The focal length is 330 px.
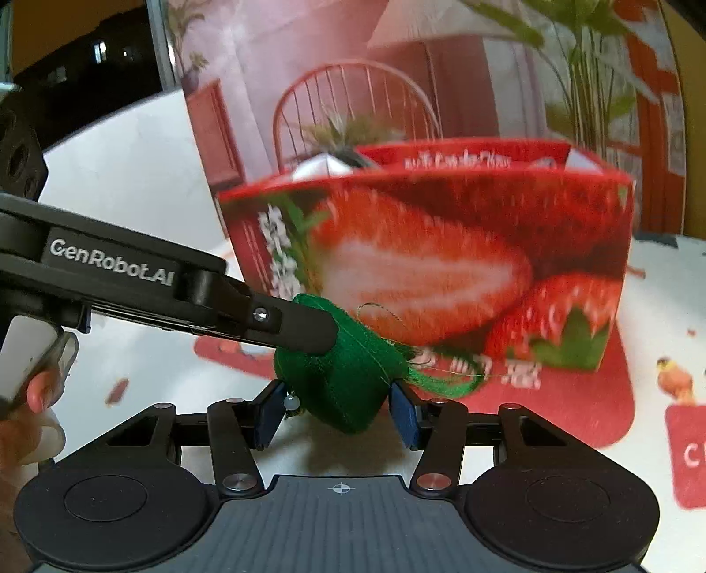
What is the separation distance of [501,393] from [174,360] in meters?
0.281

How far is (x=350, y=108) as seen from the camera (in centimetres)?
63.0

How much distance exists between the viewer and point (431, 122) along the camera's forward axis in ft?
1.861

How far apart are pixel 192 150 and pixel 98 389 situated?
43.80 inches

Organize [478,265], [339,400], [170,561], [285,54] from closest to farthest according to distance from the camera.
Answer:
[170,561] → [339,400] → [478,265] → [285,54]

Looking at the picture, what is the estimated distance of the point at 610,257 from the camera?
141mm

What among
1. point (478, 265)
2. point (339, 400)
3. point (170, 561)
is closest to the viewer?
point (170, 561)

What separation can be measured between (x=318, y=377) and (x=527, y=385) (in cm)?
14.8

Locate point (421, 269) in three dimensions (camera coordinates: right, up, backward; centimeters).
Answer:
(5.2, 2.6, -21.2)

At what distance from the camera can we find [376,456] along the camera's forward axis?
0.571ft

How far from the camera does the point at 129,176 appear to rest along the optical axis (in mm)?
984

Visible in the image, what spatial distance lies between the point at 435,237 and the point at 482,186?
4.5 cm

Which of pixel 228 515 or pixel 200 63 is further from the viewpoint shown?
pixel 200 63

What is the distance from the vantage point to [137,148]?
966 mm

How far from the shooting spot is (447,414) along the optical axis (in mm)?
86

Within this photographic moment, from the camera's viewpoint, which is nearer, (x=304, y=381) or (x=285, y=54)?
(x=304, y=381)

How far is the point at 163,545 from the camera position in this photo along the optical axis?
0.118ft

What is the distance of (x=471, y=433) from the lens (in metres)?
0.083

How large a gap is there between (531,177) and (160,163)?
4.234 ft

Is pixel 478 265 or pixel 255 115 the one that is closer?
pixel 478 265

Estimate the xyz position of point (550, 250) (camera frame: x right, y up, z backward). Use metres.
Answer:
(0.121, 0.034, -0.161)

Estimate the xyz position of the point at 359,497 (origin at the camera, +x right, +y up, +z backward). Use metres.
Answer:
(0.003, -0.035, -0.054)

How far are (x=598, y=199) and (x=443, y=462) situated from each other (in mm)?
162
